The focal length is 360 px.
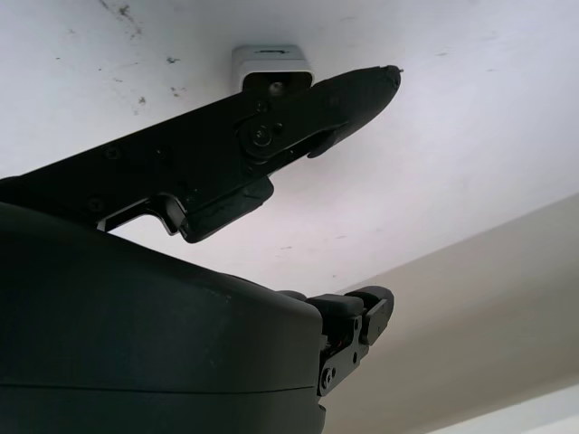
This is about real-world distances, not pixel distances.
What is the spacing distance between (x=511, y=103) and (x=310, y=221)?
0.719 feet

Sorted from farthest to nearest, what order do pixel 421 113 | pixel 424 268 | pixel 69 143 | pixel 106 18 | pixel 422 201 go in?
pixel 424 268 → pixel 422 201 → pixel 421 113 → pixel 69 143 → pixel 106 18

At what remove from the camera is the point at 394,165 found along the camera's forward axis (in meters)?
0.344

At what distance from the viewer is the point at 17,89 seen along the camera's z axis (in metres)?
0.179

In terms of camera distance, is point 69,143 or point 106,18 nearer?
point 106,18

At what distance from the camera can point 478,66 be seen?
10.24 inches

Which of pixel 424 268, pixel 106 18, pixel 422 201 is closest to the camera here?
pixel 106 18

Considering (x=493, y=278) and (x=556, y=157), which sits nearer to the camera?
(x=556, y=157)

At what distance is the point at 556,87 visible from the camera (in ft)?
1.025

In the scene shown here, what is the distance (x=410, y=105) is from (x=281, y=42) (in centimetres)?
12.3

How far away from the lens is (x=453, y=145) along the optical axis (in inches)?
13.51

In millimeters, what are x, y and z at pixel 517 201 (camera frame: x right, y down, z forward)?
(337, -25, 538)

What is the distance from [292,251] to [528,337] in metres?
0.670

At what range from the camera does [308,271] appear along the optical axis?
1.709 feet

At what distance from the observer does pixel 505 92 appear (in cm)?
29.6

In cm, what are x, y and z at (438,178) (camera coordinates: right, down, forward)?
(15.7, -4.4, 39.5)

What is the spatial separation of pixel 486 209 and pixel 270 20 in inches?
18.15

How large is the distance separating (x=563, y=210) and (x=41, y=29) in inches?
30.25

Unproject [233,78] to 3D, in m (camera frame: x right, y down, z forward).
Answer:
(-0.036, -0.079, 0.201)

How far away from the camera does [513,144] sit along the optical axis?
378 mm

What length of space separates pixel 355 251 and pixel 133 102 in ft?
1.219

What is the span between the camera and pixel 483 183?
1.450 ft

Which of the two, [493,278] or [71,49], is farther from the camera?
[493,278]
